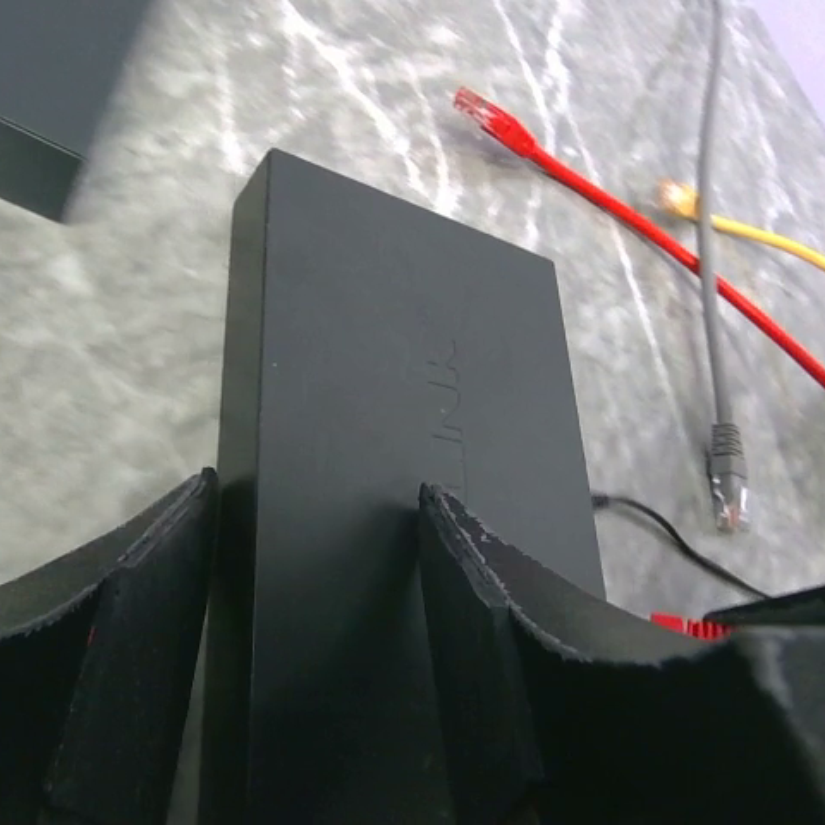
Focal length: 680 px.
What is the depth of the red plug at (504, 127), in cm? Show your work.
Physical size ≈ 4.1 cm
Endpoints: (456, 93), (537, 151)
Apparent size = √((537 − 456)² + (151 − 93)²) = 100 px
Depth = focal length × physical size / apparent size = 680 × 4.1 / 100 = 27.9 cm
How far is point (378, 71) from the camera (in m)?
0.244
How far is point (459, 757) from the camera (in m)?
0.101
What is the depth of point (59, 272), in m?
0.154
